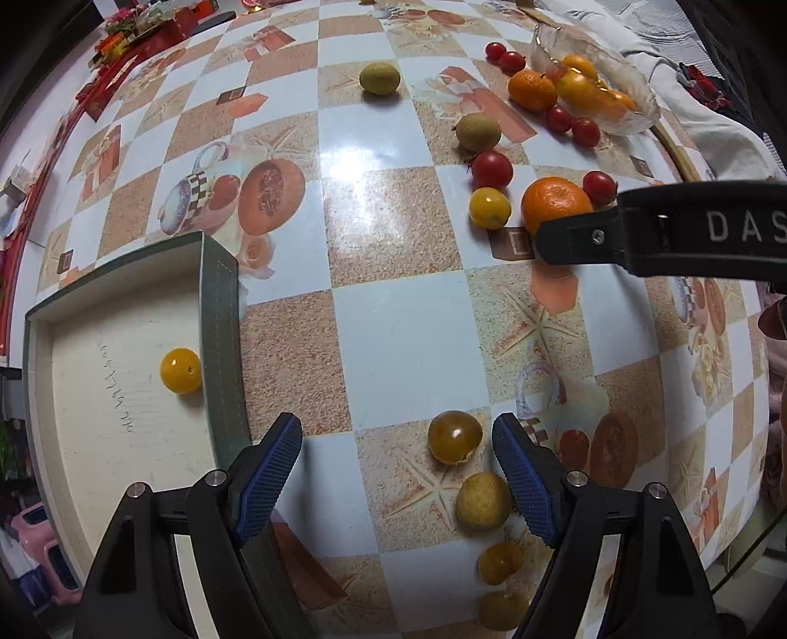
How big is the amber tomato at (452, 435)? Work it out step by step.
True size ≈ 2.3 cm
Edges: (434, 458), (470, 414)
Size in pixels = √((470 - 434)² + (458 - 414)²) = 57 px
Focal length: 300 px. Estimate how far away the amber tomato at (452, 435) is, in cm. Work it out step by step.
Depth = focal length × true size / size in pixels = 300 × 2.3 / 57 = 12.1 cm
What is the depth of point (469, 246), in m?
0.15
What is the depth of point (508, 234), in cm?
14.8
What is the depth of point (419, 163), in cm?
15.3
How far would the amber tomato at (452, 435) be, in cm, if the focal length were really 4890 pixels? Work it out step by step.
Depth = focal length × true size / size in pixels = 4890 × 2.3 / 57 = 197.3 cm
